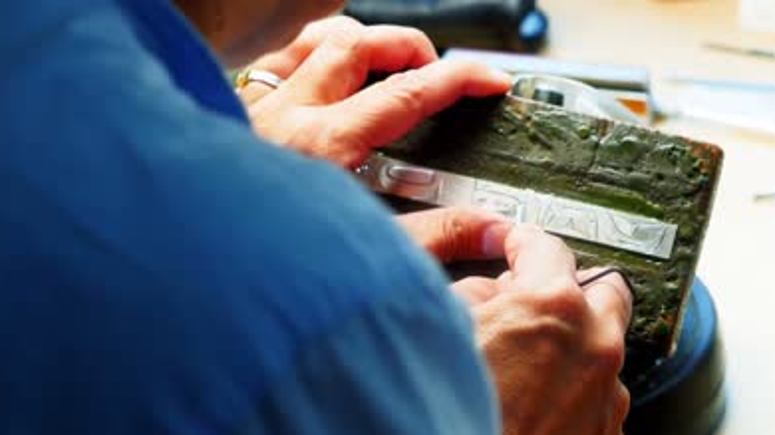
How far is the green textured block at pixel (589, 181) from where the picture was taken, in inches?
29.1in
